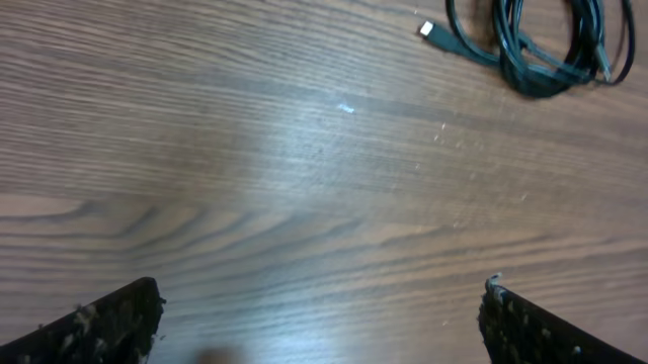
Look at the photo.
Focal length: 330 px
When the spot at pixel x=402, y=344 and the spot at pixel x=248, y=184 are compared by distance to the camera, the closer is the spot at pixel x=248, y=184.
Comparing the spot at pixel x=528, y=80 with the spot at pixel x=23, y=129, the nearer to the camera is the spot at pixel x=23, y=129.
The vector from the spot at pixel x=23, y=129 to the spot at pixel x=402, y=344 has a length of 11.8 inches.
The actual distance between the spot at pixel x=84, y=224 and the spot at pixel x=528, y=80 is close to 13.2 inches.
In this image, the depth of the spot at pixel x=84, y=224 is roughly 8.1 inches.
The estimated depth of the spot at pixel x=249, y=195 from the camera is 9.0 inches.
